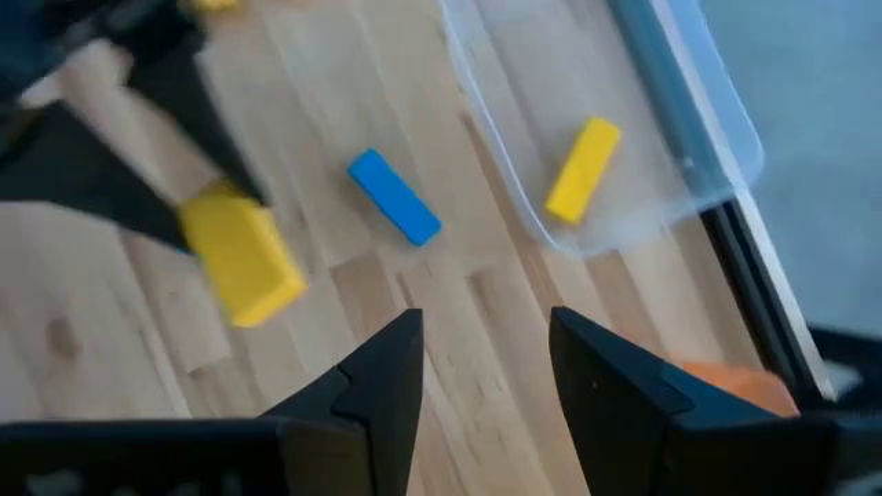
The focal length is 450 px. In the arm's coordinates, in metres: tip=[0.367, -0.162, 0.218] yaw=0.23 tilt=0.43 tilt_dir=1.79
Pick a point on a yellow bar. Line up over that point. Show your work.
Yellow bar: at (580, 177)
Going straight down, the gripper lands at: (463, 296)
Gap right in the image: about 0.083 m
Gap up in the image: about 0.085 m
Image right, in the arm's axes = (cos(yaw), sin(yaw)) = (cos(0.23), sin(0.23)) = (0.974, 0.228)
Image up, in the arm's axes = (-sin(yaw), cos(yaw)) = (-0.228, 0.974)
Move = gap right * image right + gap up * image up = 0.083 * (0.974, 0.228) + 0.085 * (-0.228, 0.974) = (0.061, 0.102) m
Goal = tip + move = (0.367, -0.162) + (0.061, 0.102) = (0.428, -0.060) m
Length of the move = sqrt(0.061^2 + 0.102^2) = 0.119 m
Lined up before moving (within 0.02 m)? 0.119 >= 0.02, so no
